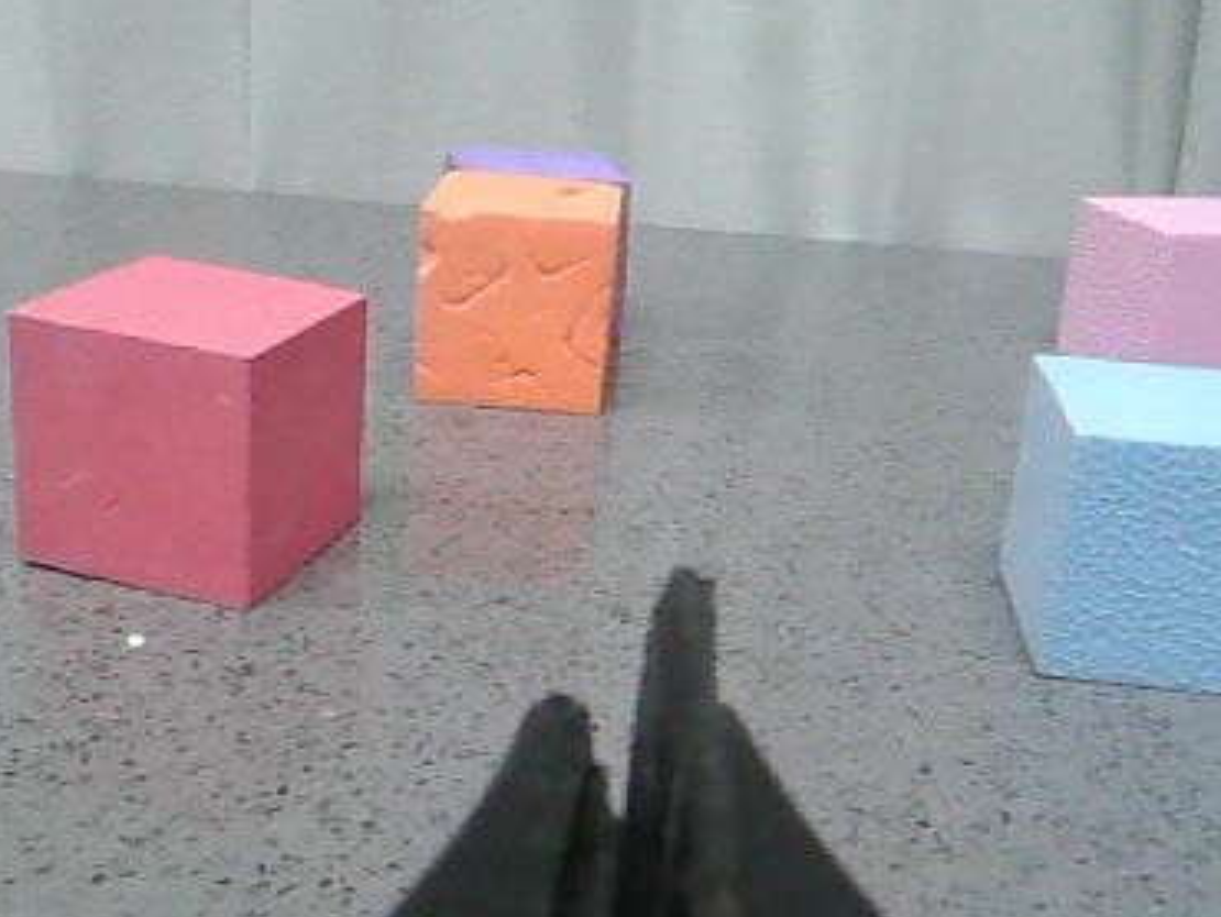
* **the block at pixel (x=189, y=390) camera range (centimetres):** 35
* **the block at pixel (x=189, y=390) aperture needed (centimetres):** 8
